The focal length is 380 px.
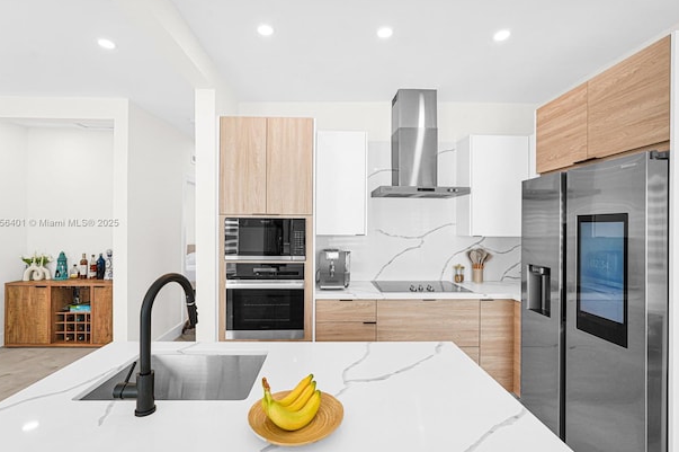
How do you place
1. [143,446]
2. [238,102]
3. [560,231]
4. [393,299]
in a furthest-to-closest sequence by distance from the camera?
[238,102], [393,299], [560,231], [143,446]

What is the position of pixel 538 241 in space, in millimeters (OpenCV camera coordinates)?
(1138, 89, 2194)

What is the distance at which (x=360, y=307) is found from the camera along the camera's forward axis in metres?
2.99

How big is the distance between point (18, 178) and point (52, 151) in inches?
18.4

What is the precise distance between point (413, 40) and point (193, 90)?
6.89 ft

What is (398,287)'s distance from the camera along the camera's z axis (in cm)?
327

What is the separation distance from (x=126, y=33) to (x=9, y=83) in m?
1.74

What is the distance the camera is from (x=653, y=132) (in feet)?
5.08

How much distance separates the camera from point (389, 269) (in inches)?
144

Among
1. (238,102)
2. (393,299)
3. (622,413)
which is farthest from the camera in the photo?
(238,102)

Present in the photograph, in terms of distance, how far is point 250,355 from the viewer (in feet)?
5.21

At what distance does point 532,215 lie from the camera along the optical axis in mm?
2259

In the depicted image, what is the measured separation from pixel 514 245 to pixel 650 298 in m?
2.29

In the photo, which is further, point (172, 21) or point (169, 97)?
point (169, 97)

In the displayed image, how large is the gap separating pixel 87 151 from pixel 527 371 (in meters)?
5.07

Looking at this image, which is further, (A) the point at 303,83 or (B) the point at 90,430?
(A) the point at 303,83

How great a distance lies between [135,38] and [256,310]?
2083 millimetres

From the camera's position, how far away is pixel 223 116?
9.72 ft

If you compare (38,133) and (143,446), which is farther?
(38,133)

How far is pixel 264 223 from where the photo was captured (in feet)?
9.64

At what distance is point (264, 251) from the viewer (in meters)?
2.94

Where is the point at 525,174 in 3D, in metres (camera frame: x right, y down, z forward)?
(1.59, -0.45, 3.29)

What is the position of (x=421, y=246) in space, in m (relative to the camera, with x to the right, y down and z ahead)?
(0.79, 0.19, 3.68)
